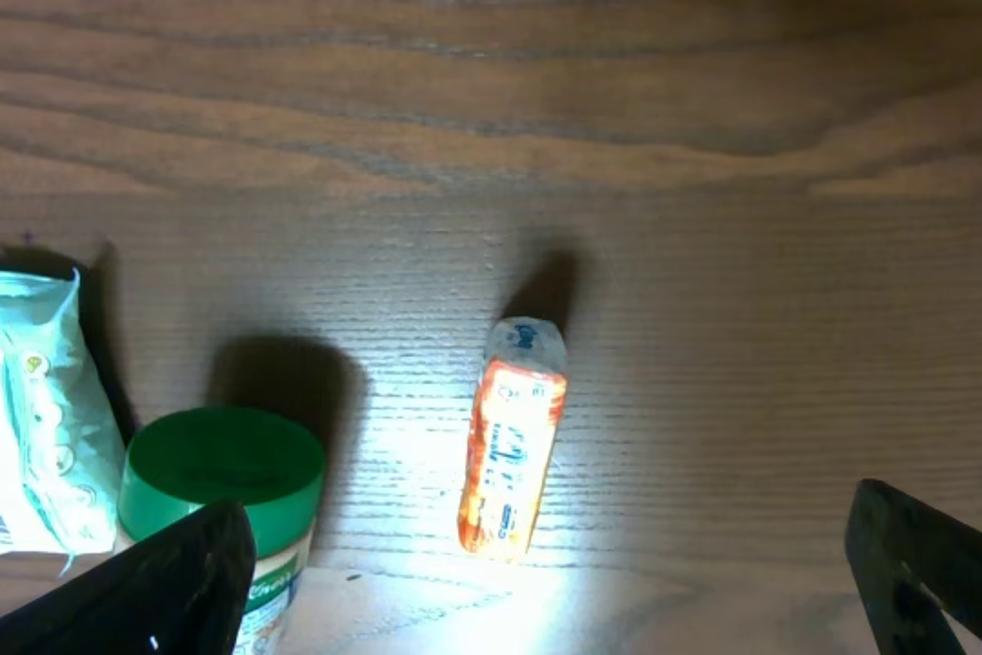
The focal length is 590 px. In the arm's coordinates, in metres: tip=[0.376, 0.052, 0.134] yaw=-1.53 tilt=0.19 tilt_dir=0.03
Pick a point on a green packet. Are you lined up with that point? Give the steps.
Green packet: pixel (39, 426)
Where the gripper would land: (537, 365)
Error right in the picture ~ -0.186 m
Error up in the picture ~ -0.033 m
Picture right, in the arm's axes = (cos(yaw), sin(yaw)) = (cos(-1.53), sin(-1.53)) = (0.041, -0.999)
Picture up, in the arm's axes = (-sin(yaw), cos(yaw)) = (0.999, 0.041)
Move = error right * picture right + error up * picture up = -0.186 * (0.041, -0.999) + (-0.033) * (0.999, 0.041) = (-0.041, 0.184) m
New position = tip + move = (0.376, 0.052) + (-0.041, 0.184) = (0.335, 0.236) m
Length of the move = sqrt((-0.041)**2 + 0.184**2) = 0.189 m
Lined up (within 0.02 m)? 0.189 >= 0.02, so no
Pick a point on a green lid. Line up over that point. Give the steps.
Green lid: pixel (217, 453)
Where the gripper would land: (537, 365)
Error right in the picture ~ -0.114 m
Error up in the picture ~ -0.038 m
Picture right, in the arm's axes = (cos(yaw), sin(yaw)) = (cos(-1.53), sin(-1.53)) = (0.041, -0.999)
Picture up, in the arm's axes = (-sin(yaw), cos(yaw)) = (0.999, 0.041)
Move = error right * picture right + error up * picture up = -0.114 * (0.041, -0.999) + (-0.038) * (0.999, 0.041) = (-0.043, 0.112) m
New position = tip + move = (0.376, 0.052) + (-0.043, 0.112) = (0.333, 0.164) m
Length of the move = sqrt((-0.043)**2 + 0.112**2) = 0.120 m
Lined up before moving (within 0.02 m)? 0.120 >= 0.02, so no
